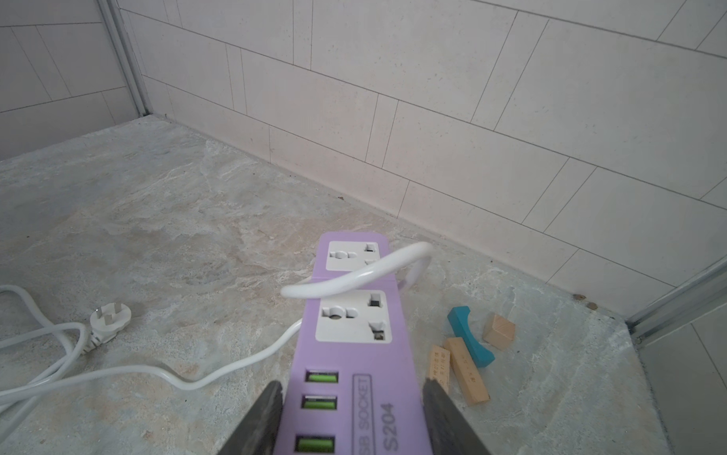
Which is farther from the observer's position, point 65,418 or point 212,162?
point 212,162

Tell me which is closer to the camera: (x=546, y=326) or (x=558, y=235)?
(x=546, y=326)

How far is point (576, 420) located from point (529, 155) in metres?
0.342

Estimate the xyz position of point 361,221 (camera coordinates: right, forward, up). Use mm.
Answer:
(-7, 529, 9)

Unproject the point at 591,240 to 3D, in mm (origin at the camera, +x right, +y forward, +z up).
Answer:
(377, 457, -21)

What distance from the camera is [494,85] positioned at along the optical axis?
0.399 m

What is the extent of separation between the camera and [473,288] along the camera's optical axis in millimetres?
461

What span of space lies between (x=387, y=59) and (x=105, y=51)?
67.3 cm

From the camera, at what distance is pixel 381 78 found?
1.471 ft

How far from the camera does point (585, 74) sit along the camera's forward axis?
0.360 m

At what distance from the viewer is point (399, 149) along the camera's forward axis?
0.496 m

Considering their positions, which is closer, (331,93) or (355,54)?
(355,54)

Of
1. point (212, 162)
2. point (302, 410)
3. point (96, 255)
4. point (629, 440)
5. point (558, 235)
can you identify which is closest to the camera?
point (302, 410)

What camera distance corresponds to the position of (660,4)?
1.024 feet

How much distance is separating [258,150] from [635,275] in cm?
75.5

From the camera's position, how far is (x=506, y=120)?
0.415m

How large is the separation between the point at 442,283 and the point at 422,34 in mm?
358

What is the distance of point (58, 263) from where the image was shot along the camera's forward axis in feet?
1.169

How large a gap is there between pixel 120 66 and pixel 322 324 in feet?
2.887

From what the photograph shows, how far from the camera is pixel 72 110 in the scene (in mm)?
590

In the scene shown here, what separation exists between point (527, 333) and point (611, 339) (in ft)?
0.484

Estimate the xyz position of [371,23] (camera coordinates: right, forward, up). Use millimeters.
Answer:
(10, 416, 284)

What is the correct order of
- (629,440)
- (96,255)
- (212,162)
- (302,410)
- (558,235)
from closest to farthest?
(302,410) → (629,440) → (96,255) → (558,235) → (212,162)
